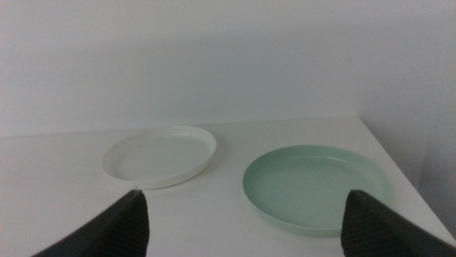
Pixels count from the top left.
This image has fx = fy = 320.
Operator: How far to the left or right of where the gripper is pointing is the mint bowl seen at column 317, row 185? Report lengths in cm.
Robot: right by 11.4 centimetres
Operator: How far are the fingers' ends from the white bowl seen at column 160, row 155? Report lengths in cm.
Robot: 44.3 centimetres
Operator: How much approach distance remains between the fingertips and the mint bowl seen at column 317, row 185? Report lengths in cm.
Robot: 28.1 centimetres
